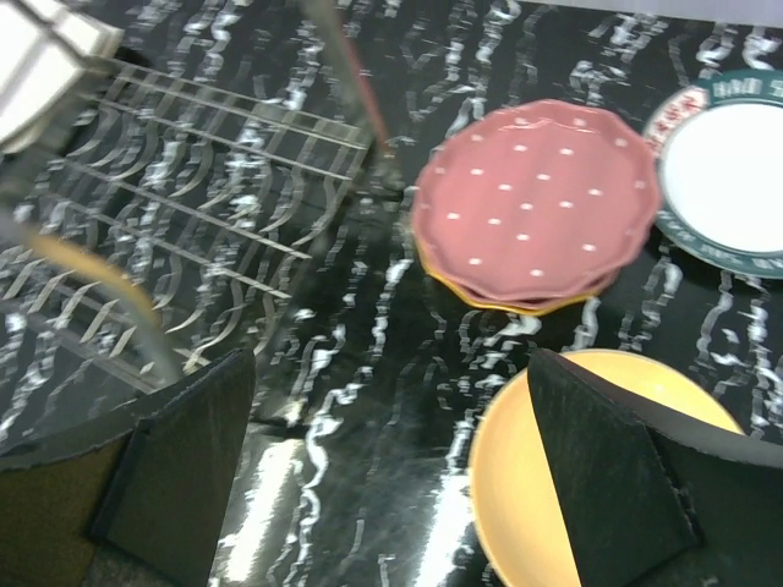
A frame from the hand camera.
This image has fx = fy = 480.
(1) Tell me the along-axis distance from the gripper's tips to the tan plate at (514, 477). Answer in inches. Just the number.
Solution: 2
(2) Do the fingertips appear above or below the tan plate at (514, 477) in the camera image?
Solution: above
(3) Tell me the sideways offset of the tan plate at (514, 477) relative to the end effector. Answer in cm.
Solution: right: 9
